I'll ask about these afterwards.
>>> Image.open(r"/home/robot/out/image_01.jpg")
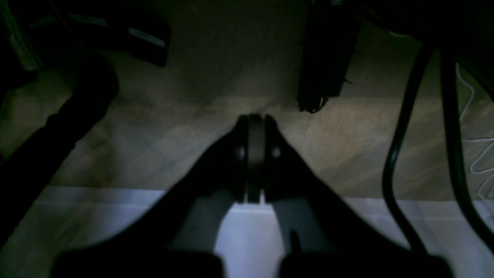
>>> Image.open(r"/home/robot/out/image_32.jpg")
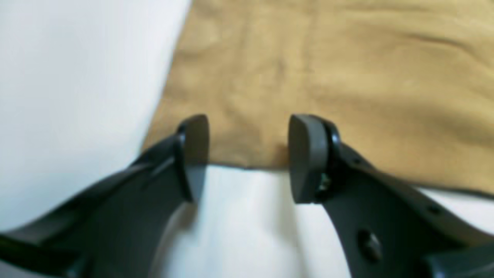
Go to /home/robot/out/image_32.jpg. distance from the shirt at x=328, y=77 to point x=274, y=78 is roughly 0.043 m
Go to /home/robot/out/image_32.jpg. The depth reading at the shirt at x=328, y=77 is 0.165 m.
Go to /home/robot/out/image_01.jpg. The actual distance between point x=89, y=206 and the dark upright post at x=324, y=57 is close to 1.318 m.
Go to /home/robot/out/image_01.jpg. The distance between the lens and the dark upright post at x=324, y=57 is 0.559 m.
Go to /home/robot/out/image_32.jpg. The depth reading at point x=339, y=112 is 0.161 m.
